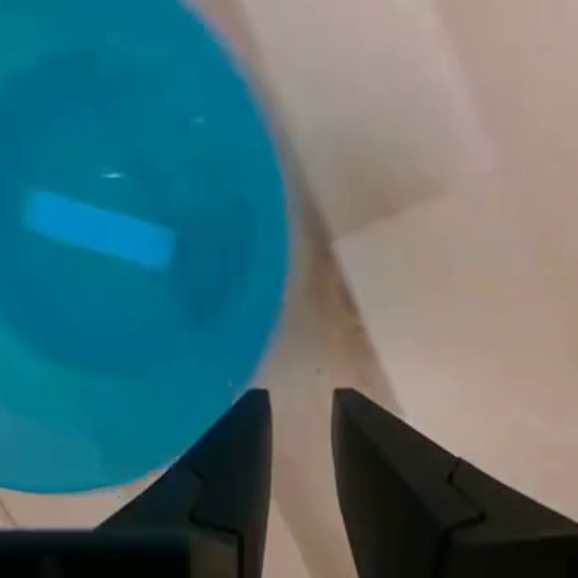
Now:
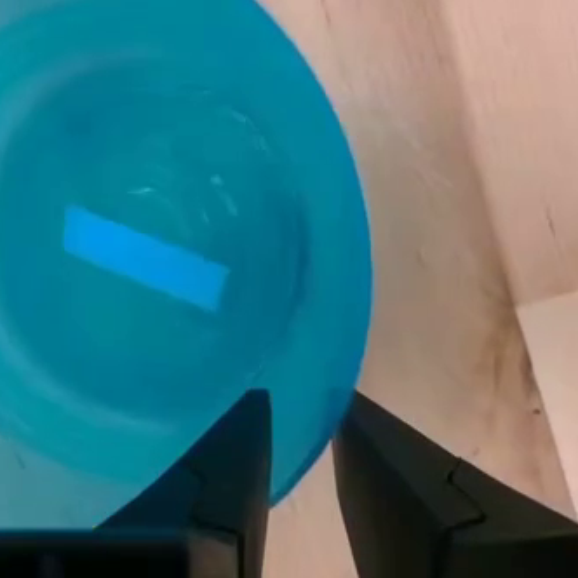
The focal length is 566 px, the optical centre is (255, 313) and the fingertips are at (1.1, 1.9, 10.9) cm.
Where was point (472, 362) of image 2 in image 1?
[301, 288]
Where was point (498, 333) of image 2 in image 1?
[319, 264]
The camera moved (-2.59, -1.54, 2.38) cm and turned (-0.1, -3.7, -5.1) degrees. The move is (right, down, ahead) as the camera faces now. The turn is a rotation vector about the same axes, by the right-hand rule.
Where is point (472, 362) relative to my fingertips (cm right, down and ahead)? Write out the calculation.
In image 1: (301, 288)
Lens distortion: small
Without the rotation = (301, 288) rotated by (0.1, 3.7, 5.1) degrees = (340, 293)
Shift in x = 340 − 472 = -132 px
Pixels from centre = 340 − 255 = 85 px
Depth = (focal length × move right − pixels from centre × move ahead) / shift = (566 × (-2.59) − 85 × 2.38) / (-132) = (-1465.94 − 202.3) / (-132) = -1668.24 / (-132) = 12.6 cm
Right of the camera = (x − centre x) × depth / focal length = (472 − 255) × 12.6 / 566 = 4.8 cm
Down from the camera = (y − centre y) × depth / focal length = (362 − 313) × 12.6 / 566 = 1.1 cm
From the fingertips = (right, down, depth) − fingertips = (4.8, 1.1, 12.6) − (1.1, 1.9, 10.9) = (3.7, -0.8, 1.7) cm
Between the fingers? no
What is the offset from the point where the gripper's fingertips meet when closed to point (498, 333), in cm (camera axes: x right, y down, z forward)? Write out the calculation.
In image 1: (319, 264)
Lens distortion: small
Without the rotation = (319, 264) rotated by (0.1, 3.7, 5.1) degrees = (361, 270)
Shift in x = 361 − 498 = -137 px
Pixels from centre = 361 − 255 = 106 px
Depth = (focal length × move right − pixels from centre × move ahead) / shift = (566 × (-2.59) − 106 × 2.38) / (-137) = (-1465.94 − 252.28) / (-137) = -1718.22 / (-137) = 12.5 cm
Right of the camera = (x − centre x) × depth / focal length = (498 − 255) × 12.5 / 566 = 5.4 cm
Down from the camera = (y − centre y) × depth / focal length = (333 − 313) × 12.5 / 566 = 0.4 cm
From the fingertips = (right, down, depth) − fingertips = (5.4, 0.4, 12.5) − (1.1, 1.9, 10.9) = (4.3, -1.5, 1.6) cm
Between the fingers? no
